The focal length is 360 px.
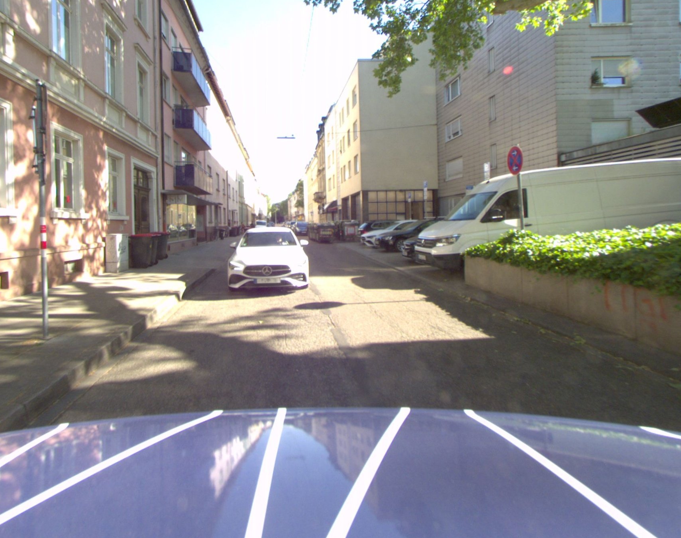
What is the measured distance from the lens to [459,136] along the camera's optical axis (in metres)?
26.0

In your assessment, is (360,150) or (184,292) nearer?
(184,292)

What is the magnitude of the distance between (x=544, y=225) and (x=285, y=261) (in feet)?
20.3

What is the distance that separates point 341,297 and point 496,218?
418cm

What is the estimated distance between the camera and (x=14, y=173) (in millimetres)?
5801

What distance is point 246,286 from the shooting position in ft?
24.3

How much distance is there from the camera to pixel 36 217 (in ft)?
21.3

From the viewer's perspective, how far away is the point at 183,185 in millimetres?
16047

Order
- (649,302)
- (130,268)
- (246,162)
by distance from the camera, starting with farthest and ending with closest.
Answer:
(246,162)
(130,268)
(649,302)

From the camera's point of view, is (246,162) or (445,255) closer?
(445,255)

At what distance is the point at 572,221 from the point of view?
9.55m

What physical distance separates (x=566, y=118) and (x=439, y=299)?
1381 cm

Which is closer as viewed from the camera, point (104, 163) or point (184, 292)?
point (184, 292)

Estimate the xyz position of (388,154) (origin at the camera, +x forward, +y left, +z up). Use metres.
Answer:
(28.20, -3.46, 8.89)

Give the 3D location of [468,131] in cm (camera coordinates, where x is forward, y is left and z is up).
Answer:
(2439, -807, 898)

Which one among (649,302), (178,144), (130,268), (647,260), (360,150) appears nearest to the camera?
(649,302)

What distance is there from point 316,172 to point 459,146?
1381 inches

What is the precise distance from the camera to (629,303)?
5.02 meters

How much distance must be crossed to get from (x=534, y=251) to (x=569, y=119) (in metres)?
13.6

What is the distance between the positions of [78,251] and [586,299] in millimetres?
9871

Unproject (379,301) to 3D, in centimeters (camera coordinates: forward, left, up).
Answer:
(791, -72, -65)

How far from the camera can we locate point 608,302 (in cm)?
535

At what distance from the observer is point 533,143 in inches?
741
